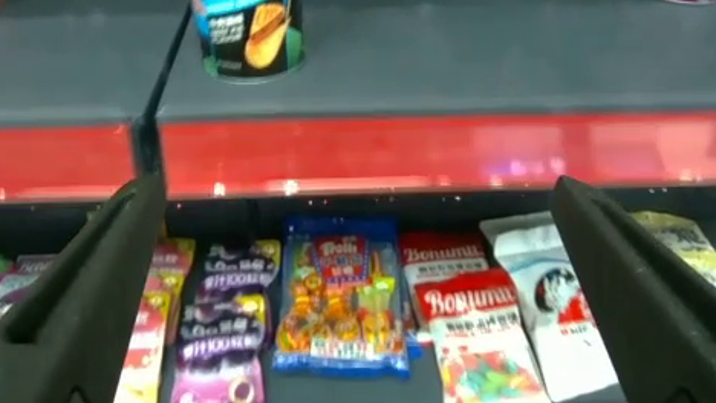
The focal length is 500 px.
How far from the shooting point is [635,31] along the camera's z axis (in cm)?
36.5

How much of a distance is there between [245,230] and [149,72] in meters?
0.434

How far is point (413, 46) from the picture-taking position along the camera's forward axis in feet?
1.106

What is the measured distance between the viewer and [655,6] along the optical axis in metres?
0.399

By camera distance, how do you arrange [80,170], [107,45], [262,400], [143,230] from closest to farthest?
1. [143,230]
2. [80,170]
3. [107,45]
4. [262,400]

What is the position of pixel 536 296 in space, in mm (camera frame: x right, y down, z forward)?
(221, 120, 642)

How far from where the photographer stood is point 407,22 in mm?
367

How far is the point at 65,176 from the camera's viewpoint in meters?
0.273

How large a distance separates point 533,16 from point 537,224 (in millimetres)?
386

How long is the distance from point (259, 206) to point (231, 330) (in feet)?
0.583

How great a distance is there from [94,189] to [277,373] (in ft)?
1.238

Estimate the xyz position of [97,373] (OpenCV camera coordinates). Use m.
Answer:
(-0.045, 0.029, 0.082)

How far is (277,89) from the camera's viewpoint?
11.45 inches

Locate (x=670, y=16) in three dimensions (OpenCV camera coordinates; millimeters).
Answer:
(229, -136, 387)

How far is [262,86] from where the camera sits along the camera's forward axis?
294 millimetres

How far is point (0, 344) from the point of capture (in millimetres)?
71

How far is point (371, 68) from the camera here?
31.3 centimetres

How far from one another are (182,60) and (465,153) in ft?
0.613

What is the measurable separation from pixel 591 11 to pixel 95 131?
0.355 meters

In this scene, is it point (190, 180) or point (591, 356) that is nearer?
point (190, 180)

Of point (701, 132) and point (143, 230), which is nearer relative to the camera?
point (143, 230)

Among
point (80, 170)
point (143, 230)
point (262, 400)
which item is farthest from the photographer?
point (262, 400)

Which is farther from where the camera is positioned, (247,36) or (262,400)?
(262,400)
